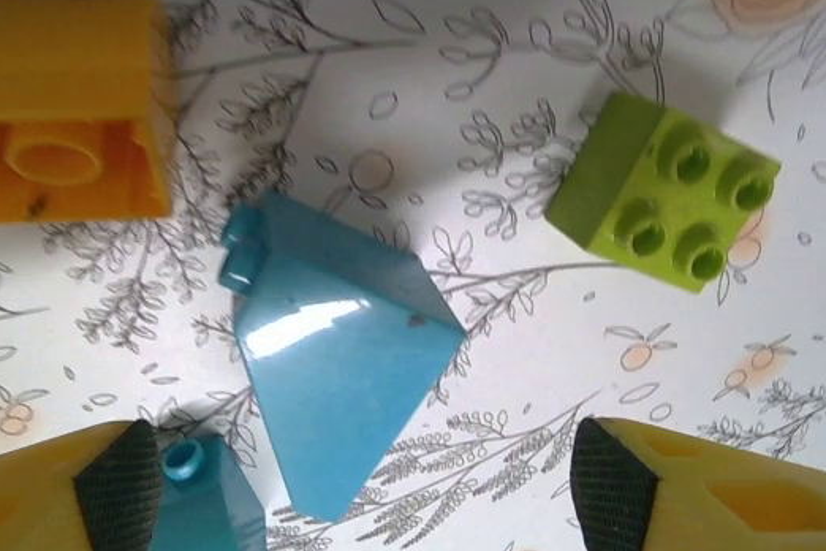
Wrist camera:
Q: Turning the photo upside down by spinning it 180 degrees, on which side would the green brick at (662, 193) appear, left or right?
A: left
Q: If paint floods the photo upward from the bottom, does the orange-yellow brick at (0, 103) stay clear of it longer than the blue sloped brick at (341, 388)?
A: yes
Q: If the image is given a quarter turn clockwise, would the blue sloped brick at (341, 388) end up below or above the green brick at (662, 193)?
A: above
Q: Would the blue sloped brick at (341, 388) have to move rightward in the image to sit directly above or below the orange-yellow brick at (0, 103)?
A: no
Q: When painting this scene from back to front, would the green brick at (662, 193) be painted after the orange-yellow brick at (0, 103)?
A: no
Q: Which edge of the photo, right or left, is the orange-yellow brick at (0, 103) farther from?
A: right
